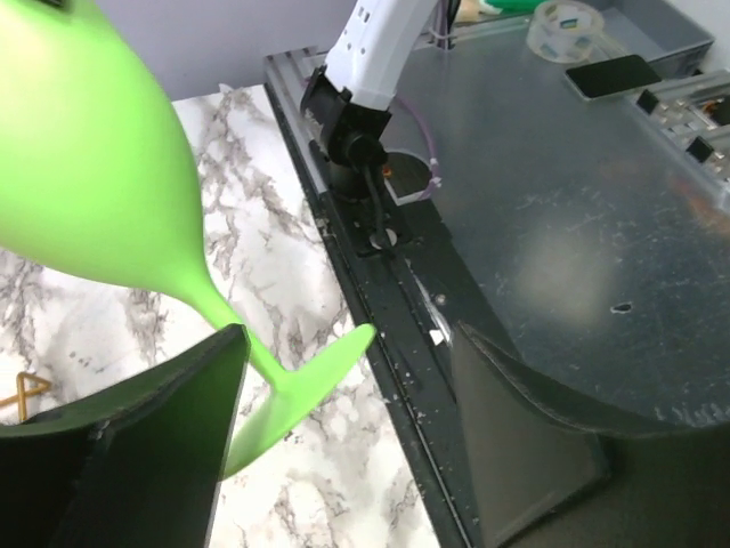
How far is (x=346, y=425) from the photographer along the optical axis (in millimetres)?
409

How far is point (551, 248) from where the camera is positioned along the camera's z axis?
0.53m

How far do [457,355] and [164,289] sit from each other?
101mm

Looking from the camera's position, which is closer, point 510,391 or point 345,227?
point 510,391

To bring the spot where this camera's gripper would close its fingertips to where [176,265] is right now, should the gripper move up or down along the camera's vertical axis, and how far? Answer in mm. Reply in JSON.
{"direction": "up", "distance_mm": 24}

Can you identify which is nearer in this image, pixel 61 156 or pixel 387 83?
pixel 61 156

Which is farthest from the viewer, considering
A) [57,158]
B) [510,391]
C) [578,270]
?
[578,270]

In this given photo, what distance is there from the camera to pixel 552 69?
71.9 centimetres

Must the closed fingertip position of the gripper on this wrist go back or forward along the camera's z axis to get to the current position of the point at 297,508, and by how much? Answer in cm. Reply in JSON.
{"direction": "forward", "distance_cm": 22.2}

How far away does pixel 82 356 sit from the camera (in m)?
0.44

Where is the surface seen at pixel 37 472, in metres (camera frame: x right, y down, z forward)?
(-0.041, 0.024, 0.055)

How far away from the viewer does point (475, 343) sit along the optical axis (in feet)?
0.40

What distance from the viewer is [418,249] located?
0.52 metres

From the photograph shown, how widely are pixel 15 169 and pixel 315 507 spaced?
0.34 m

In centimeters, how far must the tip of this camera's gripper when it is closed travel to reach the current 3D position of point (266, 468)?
29.1

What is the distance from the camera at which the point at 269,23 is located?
666mm

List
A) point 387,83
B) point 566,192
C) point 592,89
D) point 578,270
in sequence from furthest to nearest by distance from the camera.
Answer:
point 592,89 > point 566,192 > point 578,270 > point 387,83

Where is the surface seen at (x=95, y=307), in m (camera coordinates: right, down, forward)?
(-0.288, 0.029, 0.466)

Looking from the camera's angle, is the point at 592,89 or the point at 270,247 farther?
the point at 592,89

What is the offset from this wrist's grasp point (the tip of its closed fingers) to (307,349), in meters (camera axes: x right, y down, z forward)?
(-0.055, 0.051, 0.299)

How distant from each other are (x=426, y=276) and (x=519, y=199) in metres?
0.18

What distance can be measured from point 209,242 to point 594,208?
0.47 meters

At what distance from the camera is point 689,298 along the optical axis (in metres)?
0.49

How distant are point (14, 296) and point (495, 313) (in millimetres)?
513

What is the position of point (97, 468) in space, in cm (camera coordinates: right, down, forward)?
(-4.1, 2.9, 6.7)

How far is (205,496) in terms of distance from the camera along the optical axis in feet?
0.37

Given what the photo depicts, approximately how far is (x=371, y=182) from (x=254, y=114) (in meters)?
0.26
